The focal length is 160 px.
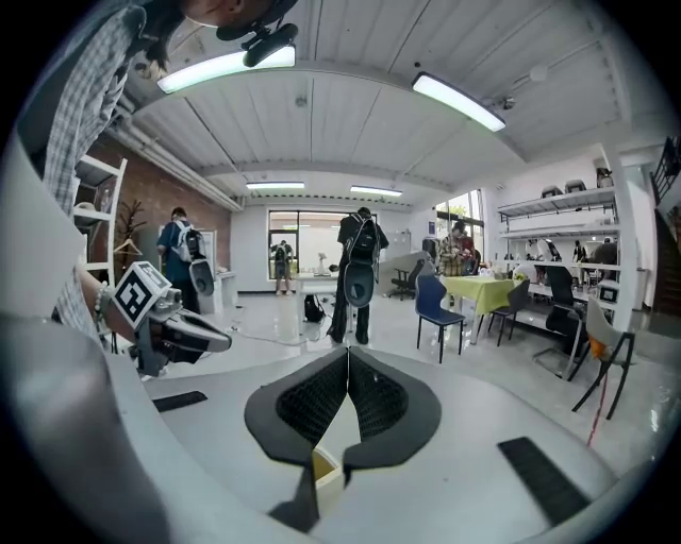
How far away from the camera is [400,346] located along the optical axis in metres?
1.70

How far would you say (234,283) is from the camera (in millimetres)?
3416

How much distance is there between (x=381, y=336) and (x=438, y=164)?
3186 millimetres

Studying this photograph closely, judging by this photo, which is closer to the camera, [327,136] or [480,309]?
[480,309]

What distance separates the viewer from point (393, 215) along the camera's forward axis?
4.77 metres

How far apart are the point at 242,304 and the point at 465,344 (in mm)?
4163

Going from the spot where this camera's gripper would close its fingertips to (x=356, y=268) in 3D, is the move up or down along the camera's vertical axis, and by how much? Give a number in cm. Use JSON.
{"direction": "up", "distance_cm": 10.1}

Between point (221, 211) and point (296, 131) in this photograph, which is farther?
point (221, 211)

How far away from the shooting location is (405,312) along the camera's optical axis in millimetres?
2858

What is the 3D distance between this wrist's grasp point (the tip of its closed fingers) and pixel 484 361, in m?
1.95

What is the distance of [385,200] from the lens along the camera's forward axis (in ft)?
15.04

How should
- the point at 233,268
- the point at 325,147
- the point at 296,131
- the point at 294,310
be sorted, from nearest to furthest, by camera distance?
1. the point at 296,131
2. the point at 325,147
3. the point at 294,310
4. the point at 233,268

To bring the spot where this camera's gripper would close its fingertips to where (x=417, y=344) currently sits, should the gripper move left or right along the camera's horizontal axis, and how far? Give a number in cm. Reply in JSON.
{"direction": "right", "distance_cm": 79.6}

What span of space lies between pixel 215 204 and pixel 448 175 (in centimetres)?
548.6

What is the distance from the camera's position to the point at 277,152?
2.24m

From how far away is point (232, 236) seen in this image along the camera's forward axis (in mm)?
4088

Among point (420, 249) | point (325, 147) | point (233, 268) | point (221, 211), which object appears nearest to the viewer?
point (325, 147)

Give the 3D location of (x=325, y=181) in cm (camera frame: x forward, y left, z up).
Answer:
(343.1, 53.7, 214.8)

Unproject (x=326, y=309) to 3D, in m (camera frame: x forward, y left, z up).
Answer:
(3.095, 0.431, -0.723)

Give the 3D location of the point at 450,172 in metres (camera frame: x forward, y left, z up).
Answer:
(2.682, -2.122, 2.086)

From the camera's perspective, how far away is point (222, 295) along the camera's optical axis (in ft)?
9.93

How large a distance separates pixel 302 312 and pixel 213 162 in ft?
10.76

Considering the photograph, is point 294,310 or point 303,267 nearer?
point 294,310

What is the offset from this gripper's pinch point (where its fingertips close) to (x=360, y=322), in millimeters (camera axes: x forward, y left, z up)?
(1695, -146, -517)

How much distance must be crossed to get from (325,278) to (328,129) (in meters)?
2.11

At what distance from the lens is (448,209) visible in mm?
4969

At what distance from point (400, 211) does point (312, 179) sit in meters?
2.90
